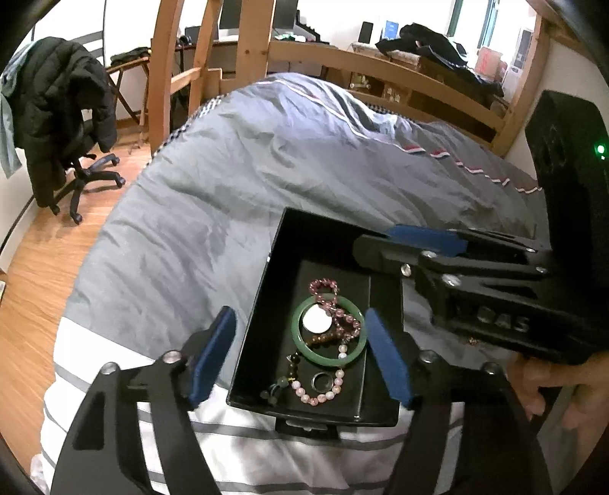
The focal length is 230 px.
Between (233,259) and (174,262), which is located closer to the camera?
(174,262)

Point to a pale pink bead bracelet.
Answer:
(316, 396)

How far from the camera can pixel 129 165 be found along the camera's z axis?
46.12 inches

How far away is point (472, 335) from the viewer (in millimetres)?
63

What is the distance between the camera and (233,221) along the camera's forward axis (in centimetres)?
26.2

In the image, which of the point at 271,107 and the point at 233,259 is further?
the point at 271,107

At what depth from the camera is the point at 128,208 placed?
0.654ft

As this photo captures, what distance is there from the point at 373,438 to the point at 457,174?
0.513 metres

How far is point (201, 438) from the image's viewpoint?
0.127 m

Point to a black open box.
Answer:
[274, 301]

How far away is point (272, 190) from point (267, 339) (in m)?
0.178

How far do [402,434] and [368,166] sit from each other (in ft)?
1.312

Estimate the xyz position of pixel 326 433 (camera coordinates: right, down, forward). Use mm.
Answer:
(17, 130, 134)

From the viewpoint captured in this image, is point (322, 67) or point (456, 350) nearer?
point (456, 350)

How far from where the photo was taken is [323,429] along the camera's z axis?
0.136 metres

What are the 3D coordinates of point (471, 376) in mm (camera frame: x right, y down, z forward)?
(62, 45, 61)

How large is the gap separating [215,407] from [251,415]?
0.030 m

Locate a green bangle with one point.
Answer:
(330, 361)

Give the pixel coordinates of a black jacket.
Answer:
(61, 126)

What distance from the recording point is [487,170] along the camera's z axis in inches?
18.70

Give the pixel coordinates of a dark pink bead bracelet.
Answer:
[340, 313]

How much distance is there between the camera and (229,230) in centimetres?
25.5
